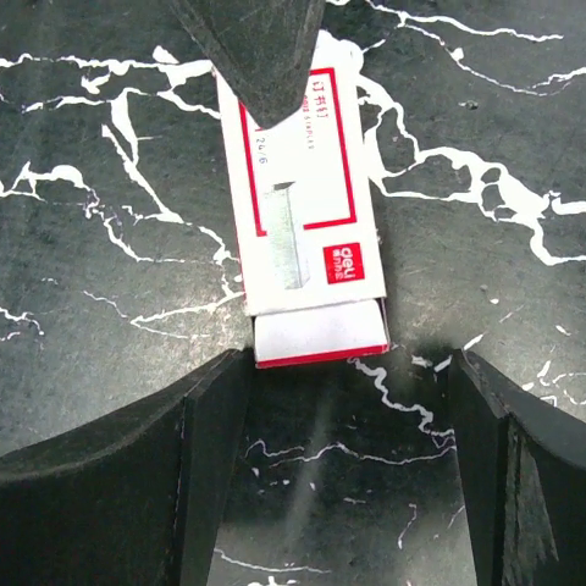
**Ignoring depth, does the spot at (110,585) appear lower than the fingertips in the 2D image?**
Yes.

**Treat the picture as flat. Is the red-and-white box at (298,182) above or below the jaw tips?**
In the picture, the red-and-white box at (298,182) is above the jaw tips.

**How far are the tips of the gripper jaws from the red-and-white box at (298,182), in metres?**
The gap from the gripper tips to the red-and-white box is around 0.051 meters.

